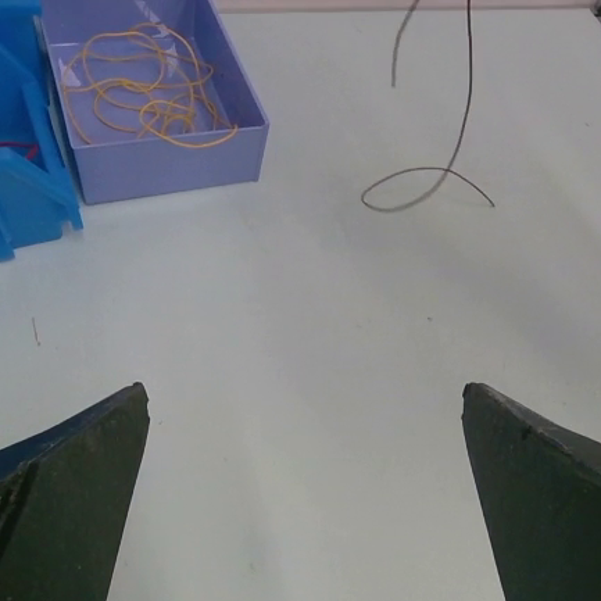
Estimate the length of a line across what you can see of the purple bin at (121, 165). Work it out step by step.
True size ~ 18.6 cm
Edge pixels: (59, 99), (243, 72)
Apparent size = sqrt((243 - 59)**2 + (99 - 72)**2) = 186 px
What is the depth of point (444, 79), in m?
0.684
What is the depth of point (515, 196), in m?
0.609
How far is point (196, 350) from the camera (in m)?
0.442
